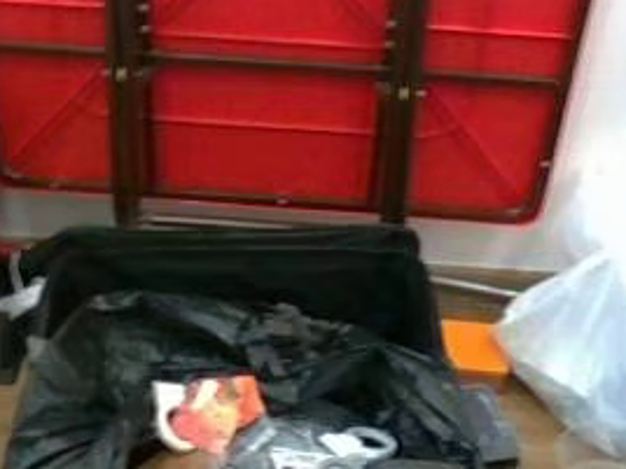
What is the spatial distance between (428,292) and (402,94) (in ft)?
1.016

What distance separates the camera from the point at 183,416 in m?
1.138

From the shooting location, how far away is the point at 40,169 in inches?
58.71

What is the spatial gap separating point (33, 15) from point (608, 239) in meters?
0.879

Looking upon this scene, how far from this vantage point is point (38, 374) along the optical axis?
1.044 metres

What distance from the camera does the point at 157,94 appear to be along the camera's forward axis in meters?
1.424

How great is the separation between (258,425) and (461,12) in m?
0.634

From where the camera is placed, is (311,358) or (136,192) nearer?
(311,358)

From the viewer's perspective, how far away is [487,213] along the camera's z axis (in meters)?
1.495

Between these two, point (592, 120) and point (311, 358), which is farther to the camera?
point (592, 120)

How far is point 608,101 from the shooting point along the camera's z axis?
4.861ft

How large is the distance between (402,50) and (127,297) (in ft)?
1.636

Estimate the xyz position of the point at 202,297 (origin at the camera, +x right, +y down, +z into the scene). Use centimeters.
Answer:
(-14.2, 8.3, 122.6)

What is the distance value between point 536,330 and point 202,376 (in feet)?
1.736

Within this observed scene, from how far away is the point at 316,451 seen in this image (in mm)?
1126

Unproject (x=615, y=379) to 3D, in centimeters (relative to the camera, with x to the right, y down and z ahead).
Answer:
(43.0, 20.7, 133.9)

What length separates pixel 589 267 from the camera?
1.397 m

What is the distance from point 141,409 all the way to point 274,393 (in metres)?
0.163

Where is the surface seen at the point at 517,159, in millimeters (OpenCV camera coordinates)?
(307, -108, 1455)

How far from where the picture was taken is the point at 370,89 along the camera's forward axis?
4.609 feet
